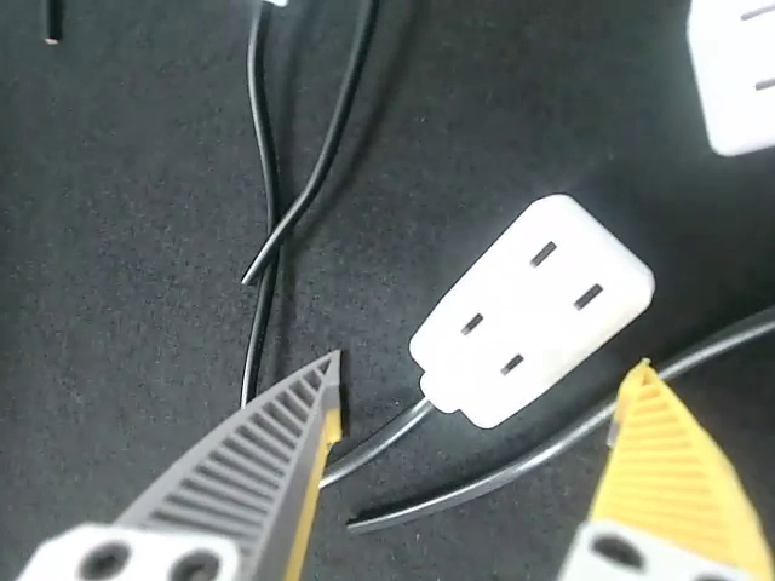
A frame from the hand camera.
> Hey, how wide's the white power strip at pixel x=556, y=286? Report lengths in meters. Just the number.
0.028
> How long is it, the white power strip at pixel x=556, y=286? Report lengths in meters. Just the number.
0.050
